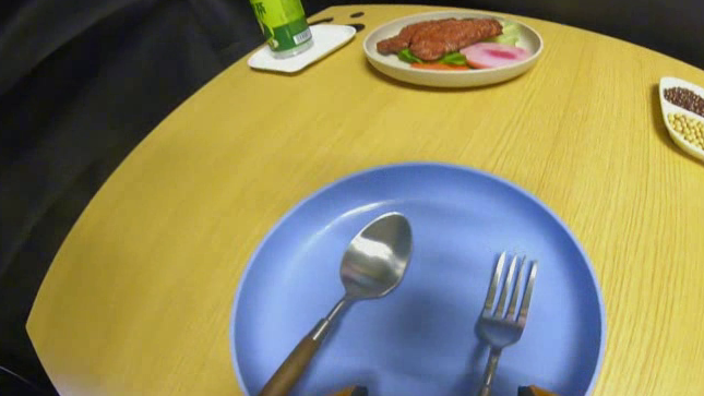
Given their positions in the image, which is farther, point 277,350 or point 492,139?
point 492,139

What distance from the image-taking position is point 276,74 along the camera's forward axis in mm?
468

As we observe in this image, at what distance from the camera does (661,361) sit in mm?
126

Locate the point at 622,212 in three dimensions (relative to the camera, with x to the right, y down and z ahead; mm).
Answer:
(191, 4, 203)

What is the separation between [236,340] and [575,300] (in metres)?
0.197

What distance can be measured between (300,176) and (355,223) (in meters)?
0.093

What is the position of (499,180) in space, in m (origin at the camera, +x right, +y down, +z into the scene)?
(0.091, -0.015, 0.212)

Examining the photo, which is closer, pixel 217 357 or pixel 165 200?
pixel 217 357

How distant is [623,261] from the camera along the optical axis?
0.179m

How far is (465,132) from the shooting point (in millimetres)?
296

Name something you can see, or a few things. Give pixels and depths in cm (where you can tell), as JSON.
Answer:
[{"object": "bottle", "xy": [276, 3]}, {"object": "spoon", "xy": [335, 314], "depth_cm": 19.7}, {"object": "blue plate", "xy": [417, 325], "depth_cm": 18.6}, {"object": "wooden table", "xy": [679, 287], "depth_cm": 15.1}]

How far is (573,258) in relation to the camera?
16.9 cm

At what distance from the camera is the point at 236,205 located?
0.306 m

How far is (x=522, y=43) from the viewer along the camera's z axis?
38.0cm

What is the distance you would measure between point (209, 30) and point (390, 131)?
751 millimetres

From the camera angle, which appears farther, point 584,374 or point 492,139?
point 492,139

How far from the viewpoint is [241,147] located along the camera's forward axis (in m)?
0.364

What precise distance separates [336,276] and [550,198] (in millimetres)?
162
